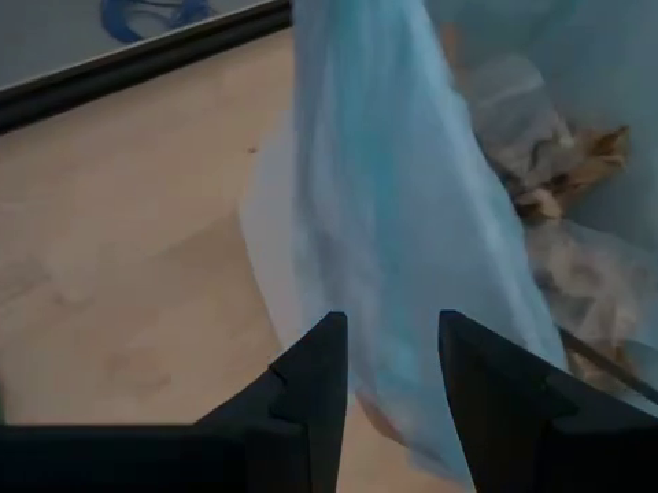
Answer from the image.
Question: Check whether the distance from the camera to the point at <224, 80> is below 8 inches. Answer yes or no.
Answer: No

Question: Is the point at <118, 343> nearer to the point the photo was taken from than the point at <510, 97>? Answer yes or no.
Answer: No

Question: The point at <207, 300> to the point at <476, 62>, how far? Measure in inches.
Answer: 10.3 inches

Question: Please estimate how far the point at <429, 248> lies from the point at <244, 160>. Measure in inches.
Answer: 12.0 inches

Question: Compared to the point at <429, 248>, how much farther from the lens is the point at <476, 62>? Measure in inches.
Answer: 4.2 inches

